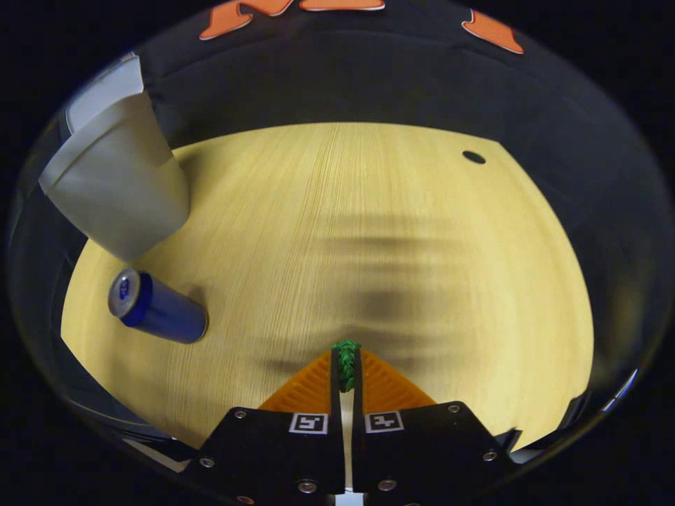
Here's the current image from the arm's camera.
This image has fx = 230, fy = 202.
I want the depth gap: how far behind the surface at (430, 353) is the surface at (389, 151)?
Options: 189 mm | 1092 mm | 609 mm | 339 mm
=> 189 mm
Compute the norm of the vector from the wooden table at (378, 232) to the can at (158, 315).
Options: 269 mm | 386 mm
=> 269 mm
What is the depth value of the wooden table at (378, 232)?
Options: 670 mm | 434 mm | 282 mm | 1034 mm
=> 282 mm
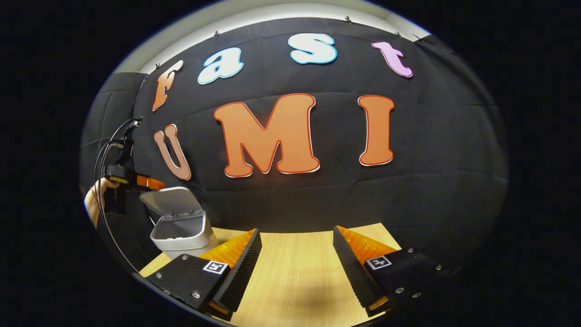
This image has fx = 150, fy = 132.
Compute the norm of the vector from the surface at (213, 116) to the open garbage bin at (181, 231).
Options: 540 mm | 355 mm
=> 540 mm
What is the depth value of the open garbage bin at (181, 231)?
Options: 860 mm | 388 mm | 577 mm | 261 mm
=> 388 mm
